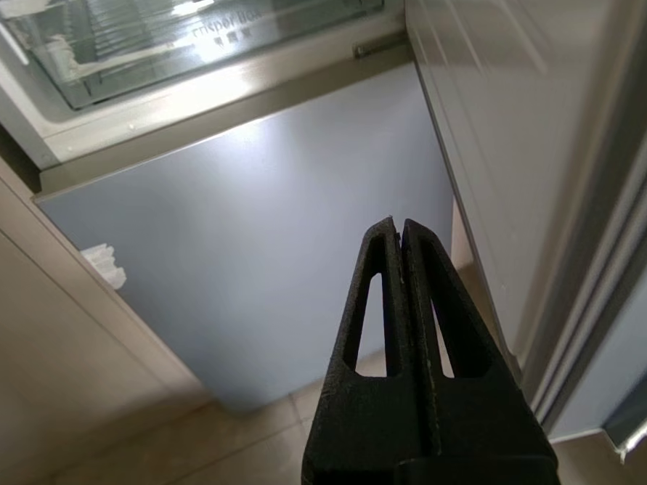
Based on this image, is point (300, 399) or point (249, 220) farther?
point (300, 399)

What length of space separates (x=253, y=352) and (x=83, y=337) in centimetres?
31.7

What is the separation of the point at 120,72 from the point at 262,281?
1.295 feet

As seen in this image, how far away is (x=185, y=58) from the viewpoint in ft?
2.12

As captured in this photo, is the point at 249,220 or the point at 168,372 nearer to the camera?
the point at 249,220

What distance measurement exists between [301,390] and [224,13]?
2.868 feet

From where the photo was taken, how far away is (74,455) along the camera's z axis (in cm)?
117.4

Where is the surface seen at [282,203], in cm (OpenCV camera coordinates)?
(-6.2, -6.2, 75.5)

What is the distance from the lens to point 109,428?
45.28 inches

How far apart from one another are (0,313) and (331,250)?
1.816 feet

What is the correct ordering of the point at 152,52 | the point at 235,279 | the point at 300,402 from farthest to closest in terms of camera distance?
the point at 300,402 → the point at 235,279 → the point at 152,52

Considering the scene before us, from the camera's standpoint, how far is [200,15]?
0.62 metres

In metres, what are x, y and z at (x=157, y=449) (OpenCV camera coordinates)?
(-0.401, 0.502, 1.185)

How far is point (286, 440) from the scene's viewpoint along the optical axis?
113.2 centimetres

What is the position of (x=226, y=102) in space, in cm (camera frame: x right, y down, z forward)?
(-13.3, -19.7, 68.0)

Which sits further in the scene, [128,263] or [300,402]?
[300,402]

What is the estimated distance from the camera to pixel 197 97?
66.4cm

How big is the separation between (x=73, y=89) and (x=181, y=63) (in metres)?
0.14

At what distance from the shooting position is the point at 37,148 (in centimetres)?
64.1

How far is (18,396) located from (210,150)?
68.5cm

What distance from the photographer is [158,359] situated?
40.87 inches

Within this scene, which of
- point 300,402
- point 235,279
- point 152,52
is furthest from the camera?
point 300,402

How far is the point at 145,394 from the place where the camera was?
110.7 cm
